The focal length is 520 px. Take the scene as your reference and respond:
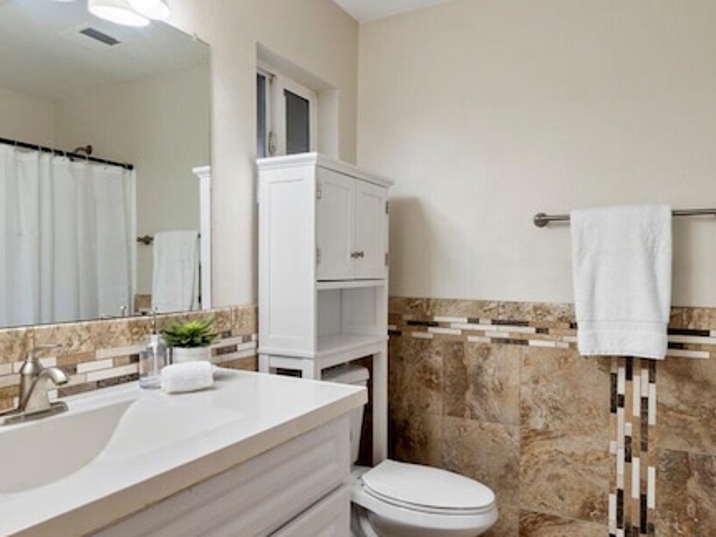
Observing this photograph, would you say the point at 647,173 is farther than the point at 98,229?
Yes

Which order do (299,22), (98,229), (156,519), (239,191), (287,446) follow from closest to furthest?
(156,519), (287,446), (98,229), (239,191), (299,22)

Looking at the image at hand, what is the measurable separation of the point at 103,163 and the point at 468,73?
1.54 meters

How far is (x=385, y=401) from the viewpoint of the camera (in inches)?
84.4

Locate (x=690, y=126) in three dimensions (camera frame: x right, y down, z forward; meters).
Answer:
(1.15, -0.49, 1.86)

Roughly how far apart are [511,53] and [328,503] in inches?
72.9

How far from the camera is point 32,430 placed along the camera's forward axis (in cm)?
96

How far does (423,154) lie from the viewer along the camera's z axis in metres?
2.31

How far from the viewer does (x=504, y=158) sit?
2146 millimetres

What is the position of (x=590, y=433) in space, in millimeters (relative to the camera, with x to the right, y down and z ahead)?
(863, 615, 1949)

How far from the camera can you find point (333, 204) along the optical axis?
1804 mm

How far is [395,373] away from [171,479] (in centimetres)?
166

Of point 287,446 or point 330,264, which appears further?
point 330,264

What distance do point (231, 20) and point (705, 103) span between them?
1632 mm

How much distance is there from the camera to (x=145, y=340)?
1362 millimetres

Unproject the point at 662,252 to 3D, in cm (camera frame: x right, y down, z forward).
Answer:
(102, -5, 178)

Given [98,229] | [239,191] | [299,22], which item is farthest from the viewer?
[299,22]

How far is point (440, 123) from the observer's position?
2274mm

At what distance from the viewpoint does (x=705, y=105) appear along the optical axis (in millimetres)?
1842

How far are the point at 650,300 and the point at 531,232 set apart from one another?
1.62 feet

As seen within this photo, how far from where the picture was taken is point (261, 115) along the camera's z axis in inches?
81.2

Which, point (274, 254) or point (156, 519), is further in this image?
point (274, 254)

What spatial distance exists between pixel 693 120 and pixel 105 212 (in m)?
1.93
